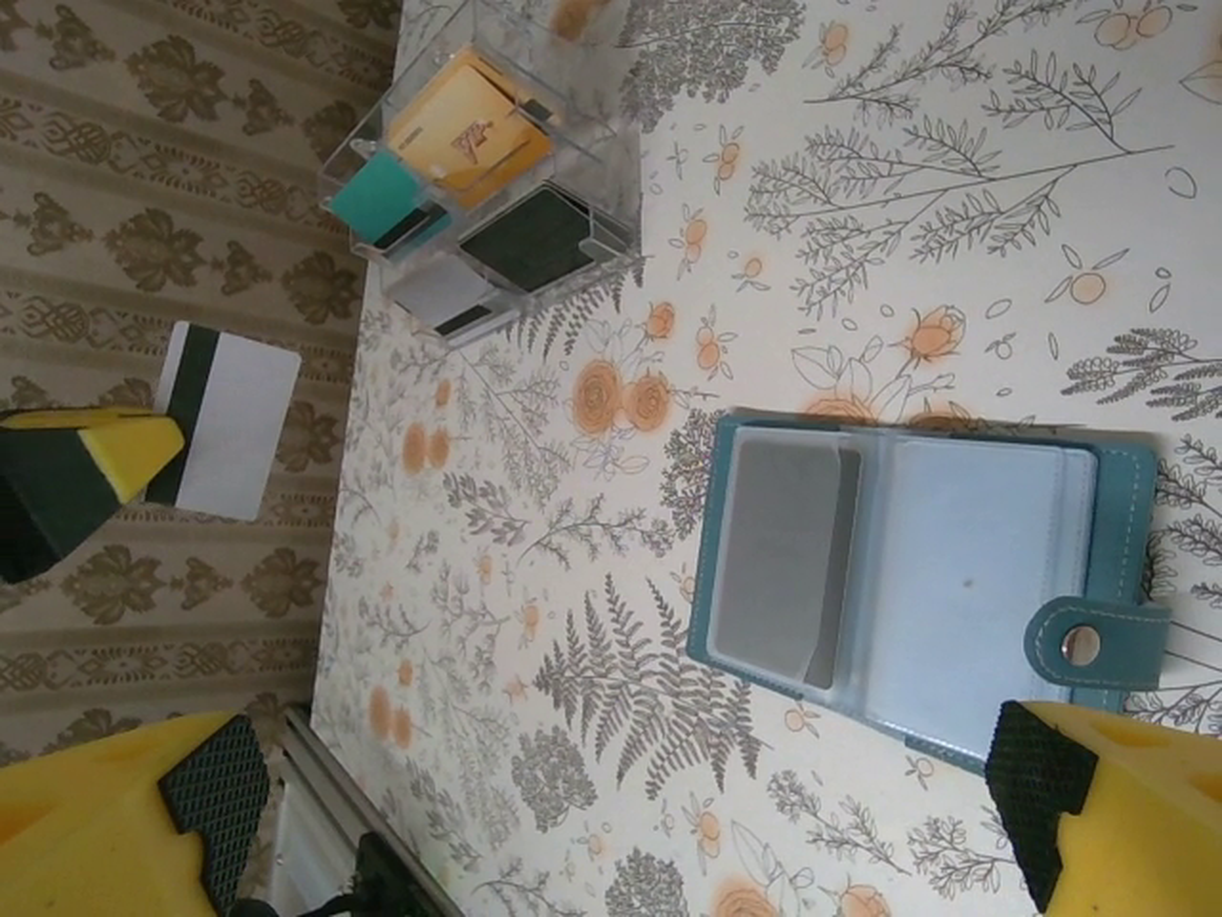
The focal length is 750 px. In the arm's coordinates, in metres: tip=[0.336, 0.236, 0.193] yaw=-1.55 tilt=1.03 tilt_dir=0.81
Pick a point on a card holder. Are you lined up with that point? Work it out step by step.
Card holder: pixel (917, 575)
Where the gripper would land if lowered straight down: (1054, 673)
Offset right in the image ≈ -0.049 m
Offset up in the image ≈ 0.027 m
Image right, in the arm's axes = (cos(yaw), sin(yaw)) = (cos(-1.55), sin(-1.55)) = (0.021, -1.000)
Image up, in the arm's axes = (-sin(yaw), cos(yaw)) = (1.000, 0.021)
Move = offset right × image right + offset up × image up = -0.049 × (0.021, -1.000) + 0.027 × (1.000, 0.021) = (0.026, 0.050) m
Goal = tip + move = (0.336, 0.236) + (0.026, 0.050) = (0.362, 0.286) m
Length of the move = √(0.026² + 0.050²) = 0.056 m
Lined up (within 0.02 m)? 0.056 ≥ 0.02, so no
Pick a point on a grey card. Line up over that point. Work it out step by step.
Grey card: pixel (783, 554)
Where the gripper would land if lowered straight down: (1054, 673)
Offset right in the image ≈ -0.102 m
Offset up in the image ≈ 0.038 m
Image right, in the arm's axes = (cos(yaw), sin(yaw)) = (cos(-1.55), sin(-1.55)) = (0.021, -1.000)
Image up, in the arm's axes = (-sin(yaw), cos(yaw)) = (1.000, 0.021)
Move = offset right × image right + offset up × image up = -0.102 × (0.021, -1.000) + 0.038 × (1.000, 0.021) = (0.036, 0.103) m
Goal = tip + move = (0.336, 0.236) + (0.036, 0.103) = (0.372, 0.339) m
Length of the move = √(0.036² + 0.103²) = 0.109 m
Lined up already (within 0.02 m)? 0.109 ≥ 0.02, so no
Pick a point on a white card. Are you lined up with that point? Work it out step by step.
White card: pixel (231, 423)
Where the gripper would land if lowered straight down: (1054, 673)
Offset right in the image ≈ -0.294 m
Offset up in the image ≈ 0.108 m
Image right, in the arm's axes = (cos(yaw), sin(yaw)) = (cos(-1.55), sin(-1.55)) = (0.021, -1.000)
Image up, in the arm's axes = (-sin(yaw), cos(yaw)) = (1.000, 0.021)
Move = offset right × image right + offset up × image up = -0.294 × (0.021, -1.000) + 0.108 × (1.000, 0.021) = (0.102, 0.296) m
Goal = tip + move = (0.336, 0.236) + (0.102, 0.296) = (0.438, 0.532) m
Length of the move = √(0.102² + 0.296²) = 0.313 m
Lined up (within 0.02 m)? 0.313 ≥ 0.02, so no
